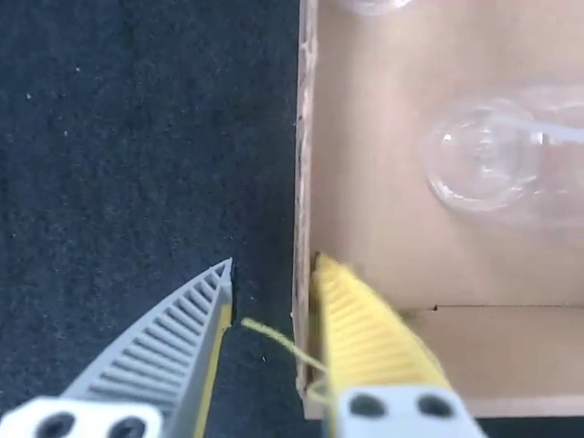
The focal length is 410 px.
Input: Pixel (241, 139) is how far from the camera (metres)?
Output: Approximately 0.140 meters.
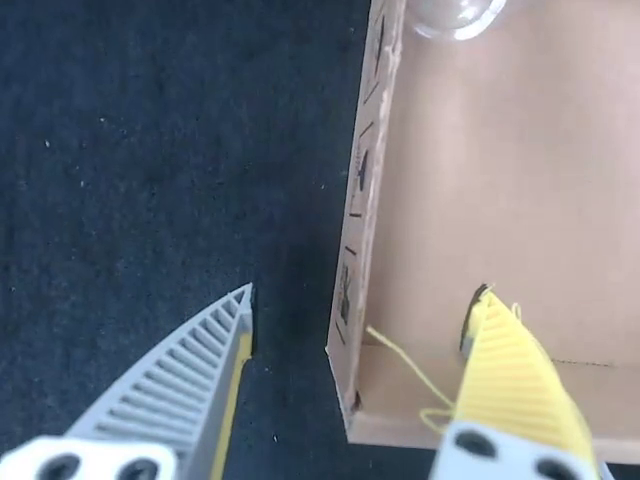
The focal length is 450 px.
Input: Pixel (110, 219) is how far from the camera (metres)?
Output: Approximately 0.146 meters.
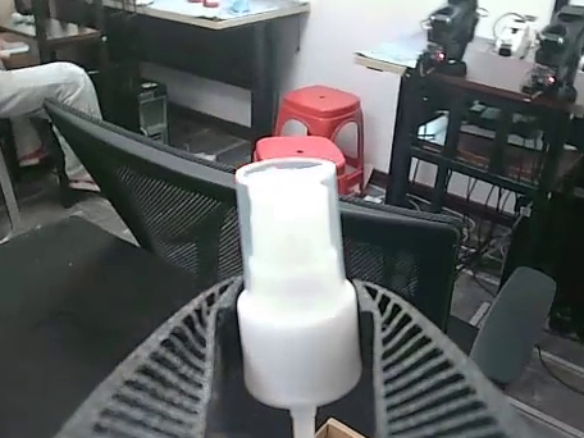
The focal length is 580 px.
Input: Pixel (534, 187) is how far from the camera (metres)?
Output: Approximately 1.145 meters.
